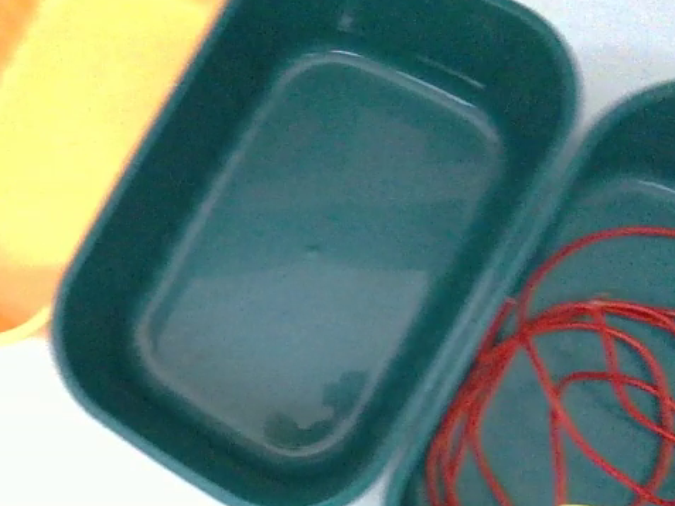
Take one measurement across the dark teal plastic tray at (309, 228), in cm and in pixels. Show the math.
True size ≈ 16.3 cm
Opposite edges: (157, 123), (477, 318)
Size in pixels = sqrt((477 - 157)^2 + (318 - 123)^2) = 375 px
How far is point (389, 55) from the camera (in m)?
0.293
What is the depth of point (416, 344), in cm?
27.4
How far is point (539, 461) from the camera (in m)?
0.265
